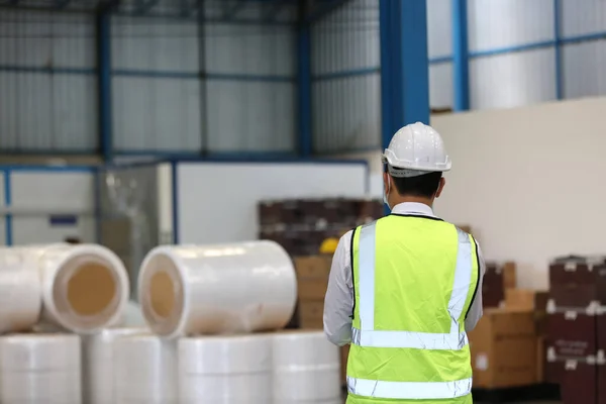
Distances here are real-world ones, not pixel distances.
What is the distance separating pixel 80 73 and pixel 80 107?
0.70m

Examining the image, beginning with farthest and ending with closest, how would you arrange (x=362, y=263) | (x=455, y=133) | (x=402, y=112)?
(x=455, y=133) > (x=402, y=112) > (x=362, y=263)

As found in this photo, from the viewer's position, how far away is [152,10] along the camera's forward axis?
76.7 feet

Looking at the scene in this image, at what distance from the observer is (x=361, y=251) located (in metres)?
3.31

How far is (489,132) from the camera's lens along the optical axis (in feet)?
37.5

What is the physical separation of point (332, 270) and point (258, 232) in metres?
11.2

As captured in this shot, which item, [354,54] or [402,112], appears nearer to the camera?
[402,112]

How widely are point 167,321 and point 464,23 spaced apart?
14.1m

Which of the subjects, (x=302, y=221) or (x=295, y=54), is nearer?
(x=302, y=221)

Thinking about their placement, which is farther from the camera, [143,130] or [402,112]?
[143,130]

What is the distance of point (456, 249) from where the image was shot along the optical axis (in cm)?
338

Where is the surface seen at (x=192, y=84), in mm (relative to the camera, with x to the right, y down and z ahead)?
(-2323, -2472, 23547)

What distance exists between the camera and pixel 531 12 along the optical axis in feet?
63.1

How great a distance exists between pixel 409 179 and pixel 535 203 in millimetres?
7806

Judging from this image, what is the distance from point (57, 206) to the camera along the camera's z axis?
50.4ft

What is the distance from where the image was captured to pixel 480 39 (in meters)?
20.0

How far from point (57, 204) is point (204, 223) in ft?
8.49

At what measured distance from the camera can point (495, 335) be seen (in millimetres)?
10070

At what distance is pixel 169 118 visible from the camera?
918 inches

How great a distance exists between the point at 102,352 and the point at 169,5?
16496 millimetres

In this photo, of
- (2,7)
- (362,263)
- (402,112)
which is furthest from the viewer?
(2,7)

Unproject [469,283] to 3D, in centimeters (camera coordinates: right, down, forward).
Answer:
(50, 25, 339)

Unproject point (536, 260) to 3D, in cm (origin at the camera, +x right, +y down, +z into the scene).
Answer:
(230, 57, 1102)
